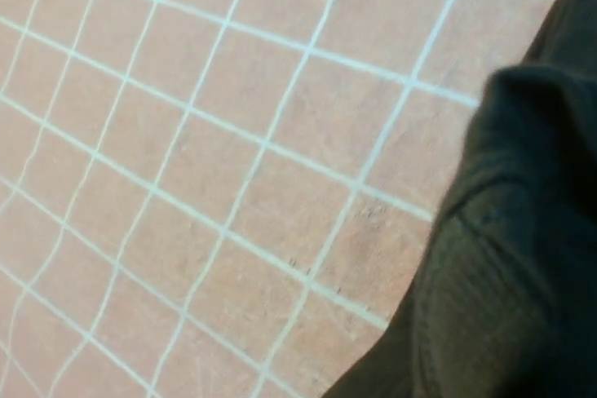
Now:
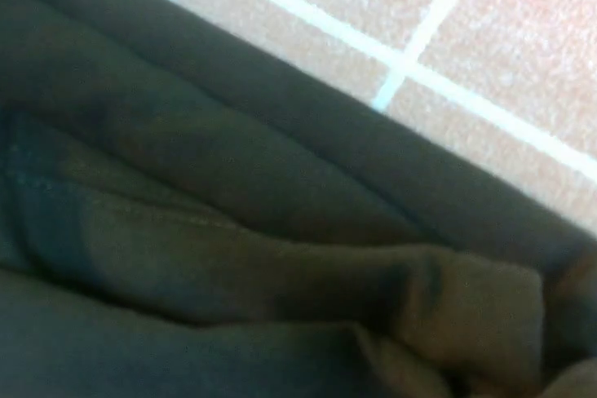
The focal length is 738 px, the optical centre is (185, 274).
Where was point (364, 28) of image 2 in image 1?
out of view
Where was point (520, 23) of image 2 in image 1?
out of view
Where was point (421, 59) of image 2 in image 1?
out of view
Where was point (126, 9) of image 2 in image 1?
out of view
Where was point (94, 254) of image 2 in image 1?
out of view
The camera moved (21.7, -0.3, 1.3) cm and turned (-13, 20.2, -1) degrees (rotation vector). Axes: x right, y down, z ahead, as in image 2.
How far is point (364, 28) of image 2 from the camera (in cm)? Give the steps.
Match in image 1: out of view, so can't triangulate
Depth ≈ 13.6 cm
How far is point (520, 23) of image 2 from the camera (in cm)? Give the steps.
Match in image 1: out of view, so can't triangulate
Depth ≈ 12.6 cm
